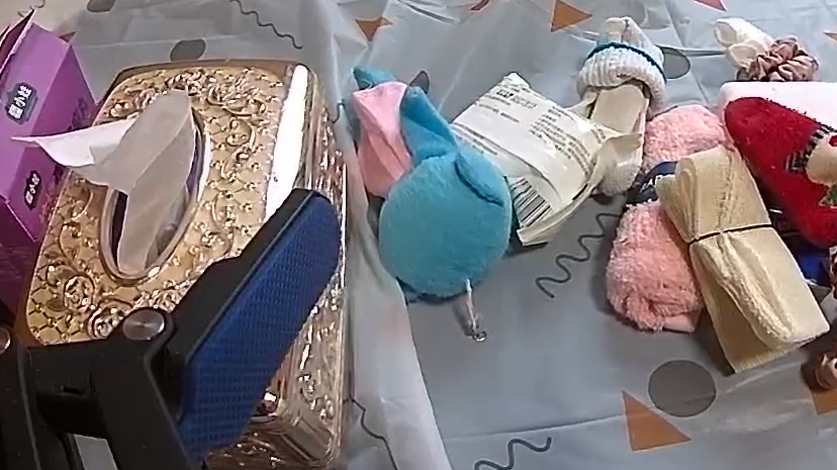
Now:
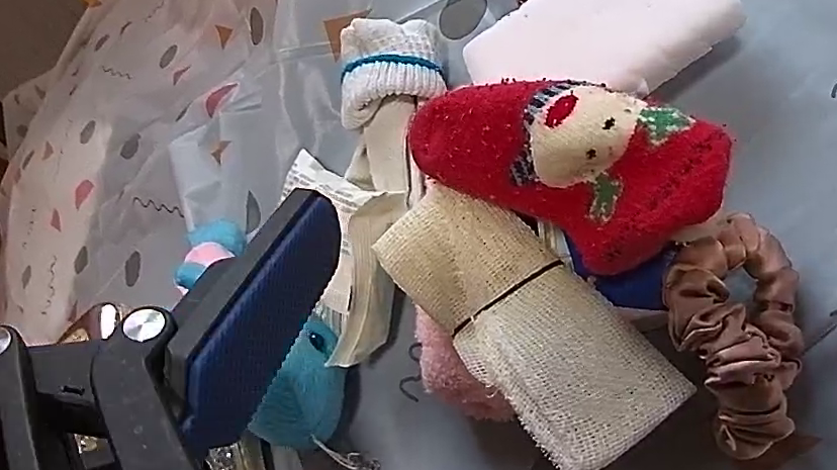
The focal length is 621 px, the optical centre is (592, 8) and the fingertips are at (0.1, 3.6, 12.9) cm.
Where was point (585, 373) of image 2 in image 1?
[796, 285]
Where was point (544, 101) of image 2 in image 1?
[827, 131]
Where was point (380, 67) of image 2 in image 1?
[641, 59]
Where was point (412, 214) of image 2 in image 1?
[710, 154]
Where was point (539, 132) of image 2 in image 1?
[823, 145]
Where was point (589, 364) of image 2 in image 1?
[798, 282]
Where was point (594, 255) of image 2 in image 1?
[814, 226]
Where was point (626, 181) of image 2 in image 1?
out of view
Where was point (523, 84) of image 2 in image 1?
[812, 118]
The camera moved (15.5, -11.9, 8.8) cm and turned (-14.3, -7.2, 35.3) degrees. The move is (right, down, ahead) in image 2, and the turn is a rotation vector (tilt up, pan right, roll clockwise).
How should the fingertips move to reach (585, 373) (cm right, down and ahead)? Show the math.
In image 1: (796, 285)
Lens distortion: large, but it mostly cancels out here
Without the rotation = (796, 285) rotated by (14.3, 7.2, -35.3) degrees = (950, -55)
Disparity in y = -55 − 373 = -428 px
Pixels from centre = -55 − 8 = -63 px
Depth = (focal length × move down − pixels from centre × move ahead) / disparity = (621 × (-11.9) − (-63) × 8.8) / (-428) = (-7389.9 − (-554.4)) / (-428) = -6835.5 / (-428) = 16.0 cm
Right of the camera ≈ -0.2 cm
Down from the camera ≈ 10.7 cm
From the fingertips = (right, down, depth) − fingertips = (-0.2, 10.7, 16.0) − (0.1, 3.6, 12.9) = (-0.3, 7.1, 3.1) cm
Between the fingers? no
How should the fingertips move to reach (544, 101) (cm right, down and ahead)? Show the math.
In image 1: (827, 131)
Lens distortion: too large to triangulate
Estimated depth ≈ 17.6 cm
Right of the camera = (x − centre x) × depth / focal length = (544 − 592) × 17.6 / 621 = -1.4 cm
Down from the camera = (y − centre y) × depth / focal length = (101 − 8) × 17.6 / 621 = 2.6 cm
From the fingertips = (right, down, depth) − fingertips = (-1.4, 2.6, 17.6) − (0.1, 3.6, 12.9) = (-1.5, -1.0, 4.7) cm
Between the fingers? no
